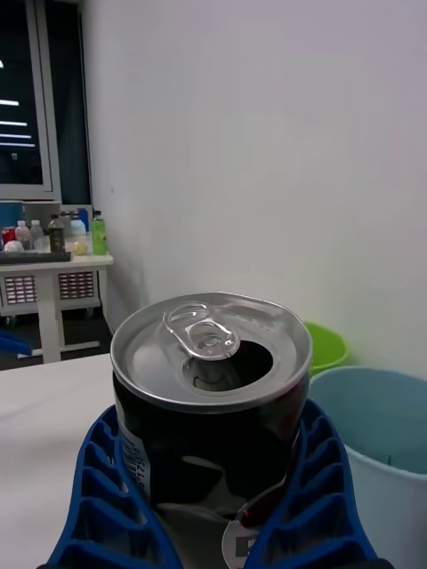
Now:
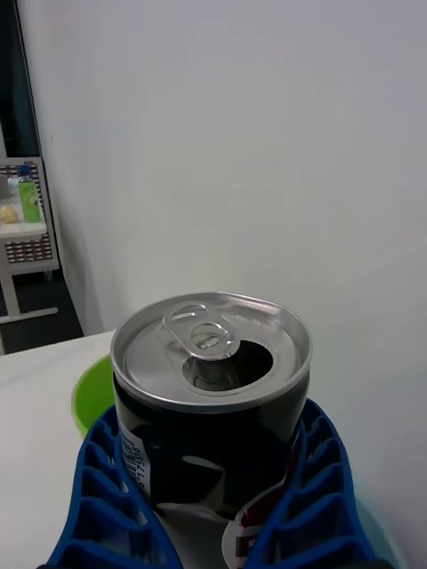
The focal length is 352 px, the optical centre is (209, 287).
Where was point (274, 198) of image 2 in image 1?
[372, 203]
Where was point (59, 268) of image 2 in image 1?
[99, 305]
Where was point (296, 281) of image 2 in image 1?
[391, 257]
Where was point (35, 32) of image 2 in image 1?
[105, 101]
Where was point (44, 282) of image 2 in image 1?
[86, 318]
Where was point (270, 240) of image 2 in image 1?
[368, 233]
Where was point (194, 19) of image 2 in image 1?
[300, 91]
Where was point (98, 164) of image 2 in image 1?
[175, 201]
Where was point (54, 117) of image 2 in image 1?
[118, 168]
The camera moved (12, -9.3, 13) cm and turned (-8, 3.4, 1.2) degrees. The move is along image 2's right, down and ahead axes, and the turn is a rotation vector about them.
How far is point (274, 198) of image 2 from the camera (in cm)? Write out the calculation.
In image 1: (372, 203)
Lens distortion: small
With the camera's turn undone = (372, 203) rotated by (8, -3.4, -1.2) degrees = (352, 149)
Parallax in x = 352 − 274 = 78 px
Pixels from centre = 352 − 209 = 143 px
Depth = (focal length × move right − pixels from centre × move ahead) / parallax = (352 × 12 − 143 × 13) / 78 = (4224 − 1859) / 78 = 2365 / 78 = 30.3 cm
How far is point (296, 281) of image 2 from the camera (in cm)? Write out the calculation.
In image 1: (391, 257)
Lens distortion: small
With the camera's turn undone = (391, 257) rotated by (8, -3.4, -1.2) degrees = (368, 205)
Parallax in y = 205 − 281 = -76 px
Pixels from centre = 205 − 287 = -82 px
Depth = (focal length × move down − pixels from centre × move ahead) / parallax = (352 × (-9.3) − (-82) × 13) / (-76) = (-3273.6 − (-1066)) / (-76) = -2207.6 / (-76) = 29.0 cm
